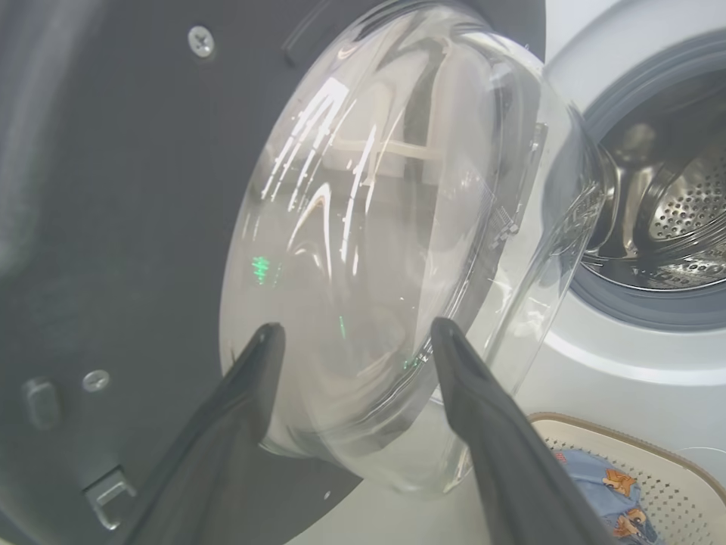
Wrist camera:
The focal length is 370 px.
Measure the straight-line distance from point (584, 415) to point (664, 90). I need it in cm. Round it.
46 cm
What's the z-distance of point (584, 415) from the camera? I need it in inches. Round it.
22 in
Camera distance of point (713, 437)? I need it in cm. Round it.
50 cm
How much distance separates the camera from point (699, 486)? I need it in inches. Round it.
19 in
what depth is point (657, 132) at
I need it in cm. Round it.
60 cm
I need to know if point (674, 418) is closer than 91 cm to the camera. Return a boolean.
true
